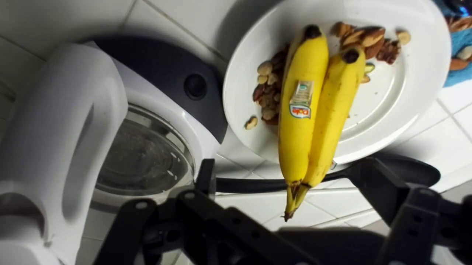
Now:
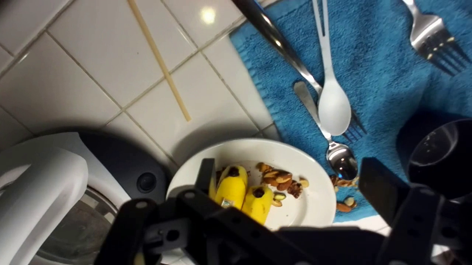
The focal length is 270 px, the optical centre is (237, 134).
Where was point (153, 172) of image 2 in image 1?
[199, 73]
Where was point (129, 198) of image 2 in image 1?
[181, 109]
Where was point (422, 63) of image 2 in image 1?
out of view
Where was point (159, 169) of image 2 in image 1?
[206, 67]
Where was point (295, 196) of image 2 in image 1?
[390, 61]
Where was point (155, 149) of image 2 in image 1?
[193, 44]
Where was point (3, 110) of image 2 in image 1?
[0, 39]
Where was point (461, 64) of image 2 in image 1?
out of view
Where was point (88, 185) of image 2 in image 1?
[130, 102]
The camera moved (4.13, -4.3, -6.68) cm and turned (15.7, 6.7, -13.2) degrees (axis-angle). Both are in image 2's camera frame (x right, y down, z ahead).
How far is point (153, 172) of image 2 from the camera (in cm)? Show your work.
Same point in image 1: (199, 73)
Lens distortion: small
With the camera's turn undone = (199, 73) rotated by (-15.7, -6.7, 13.2) degrees = (174, 136)
Disparity in y = 136 - 172 = -36 px
Pixels from centre = 136 - 134 = 2 px
Depth = (focal length * move down - pixels from centre * move ahead) / disparity = (270 * (-4.3) - 2 * (-6.68)) / (-36) = (-1161 - (-13.36)) / (-36) = -1147.64 / (-36) = 31.9 cm
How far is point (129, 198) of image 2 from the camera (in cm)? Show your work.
Same point in image 1: (181, 109)
Lens distortion: small
With the camera's turn undone = (181, 109) rotated by (-15.7, -6.7, 13.2) degrees = (146, 167)
Disparity in y = 167 - 198 = -31 px
Pixels from centre = 167 - 134 = 33 px
Depth = (focal length * move down - pixels from centre * move ahead) / disparity = (270 * (-4.3) - 33 * (-6.68)) / (-31) = (-1161 - (-220.44)) / (-31) = -940.56 / (-31) = 30.3 cm
